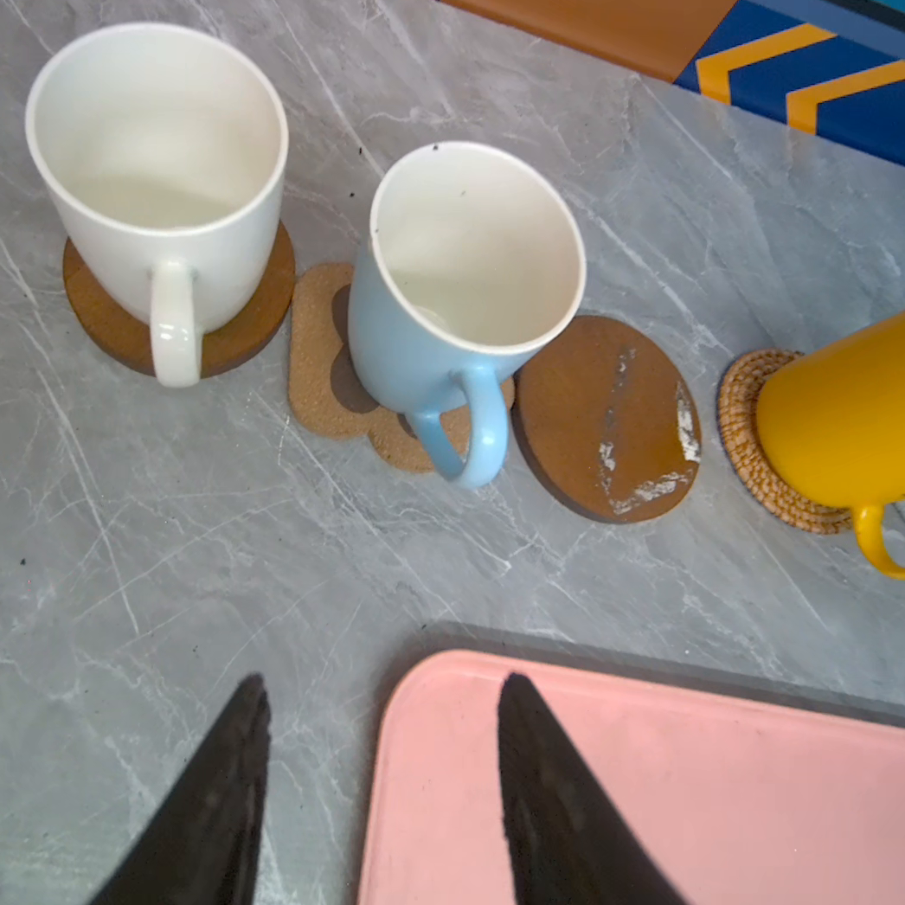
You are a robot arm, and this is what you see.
The paw-print coaster at column 323, row 372 is to the right of the end effector, true? no
What's the remaining forward stroke to the paw-print coaster at column 323, row 372, in mm? 202 mm
how far is the white mug at column 161, row 166 away from the gripper tips
[mm] 225 mm
